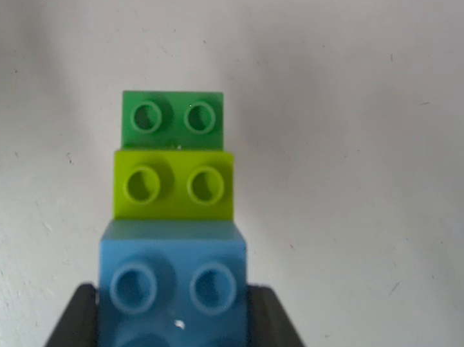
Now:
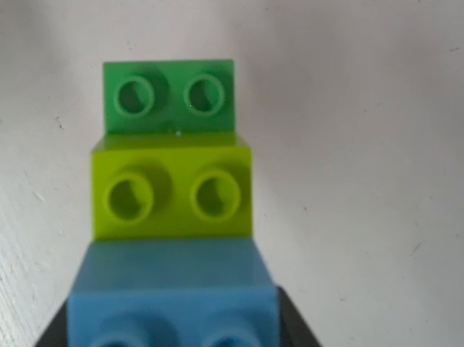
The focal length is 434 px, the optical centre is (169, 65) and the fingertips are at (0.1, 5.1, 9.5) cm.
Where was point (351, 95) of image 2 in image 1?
[333, 142]
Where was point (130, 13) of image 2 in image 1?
[137, 62]
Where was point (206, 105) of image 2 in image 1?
[201, 125]
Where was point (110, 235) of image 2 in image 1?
[126, 214]
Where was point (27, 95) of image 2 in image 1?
[42, 132]
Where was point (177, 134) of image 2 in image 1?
[178, 147]
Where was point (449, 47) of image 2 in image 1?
[419, 101]
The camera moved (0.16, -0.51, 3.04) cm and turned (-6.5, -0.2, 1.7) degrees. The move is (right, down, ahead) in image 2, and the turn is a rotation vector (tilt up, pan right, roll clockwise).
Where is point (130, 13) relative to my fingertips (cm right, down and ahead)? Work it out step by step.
Match in image 1: (137, 62)
Lens distortion: small
With the camera's turn undone = (137, 62) rotated by (6.5, 0.2, -1.7) degrees = (137, 13)
Parallax in x = 137 − 130 = 7 px, too small to triangulate
Depth by eye ≈ 24.0 cm
Right of the camera ≈ -2.1 cm
Down from the camera ≈ -2.7 cm
From the fingertips = (right, down, depth) − fingertips = (-2.1, -2.7, 24.0) − (0.1, 5.1, 9.5) = (-2.2, -7.8, 14.5) cm
Between the fingers? no
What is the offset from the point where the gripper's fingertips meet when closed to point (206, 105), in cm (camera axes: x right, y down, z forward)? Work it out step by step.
Match in image 1: (201, 125)
Lens distortion: small, but non-square pixels can throw off triangulation
Depth by eye ≈ 9.6 cm
Right of the camera = (x − centre x) × depth ÷ focal length = (206 − 169) × 9.6 ÷ 434 = 0.8 cm
Down from the camera = (y − centre y) × depth ÷ focal length = (105 − 65) × 9.6 ÷ 434 = 0.9 cm
From the fingertips = (right, down, depth) − fingertips = (0.8, 0.9, 9.6) − (0.1, 5.1, 9.5) = (0.7, -4.2, 0.1) cm
Between the fingers? no
